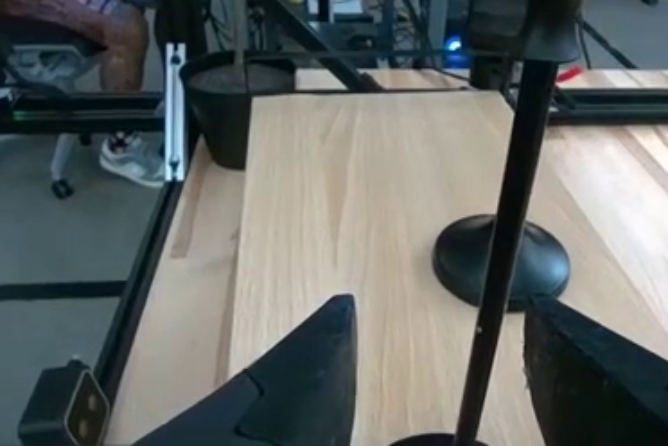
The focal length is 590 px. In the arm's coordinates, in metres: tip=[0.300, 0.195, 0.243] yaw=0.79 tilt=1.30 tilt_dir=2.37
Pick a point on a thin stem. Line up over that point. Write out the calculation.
Thin stem: at (487, 330)
Going straight down, the gripper lands: below the image
Gap right in the image ≈ 0.008 m
Gap up in the image ≈ 0.011 m
Image right, in the arm's axes = (cos(yaw), sin(yaw)) = (cos(0.79), sin(0.79)) = (0.704, 0.710)
Image up, in the arm's axes = (-sin(yaw), cos(yaw)) = (-0.710, 0.704)
Move = gap right × image right + gap up × image up = 0.008 × (0.704, 0.710) + 0.011 × (-0.710, 0.704) = (-0.002, 0.013) m
Target = tip + move = (0.300, 0.195) + (-0.002, 0.013) = (0.298, 0.208) m
Length of the move = √((-0.002)² + 0.013²) = 0.013 m
Lined up already (within 0.02 m)? 0.013 < 0.02, so yes
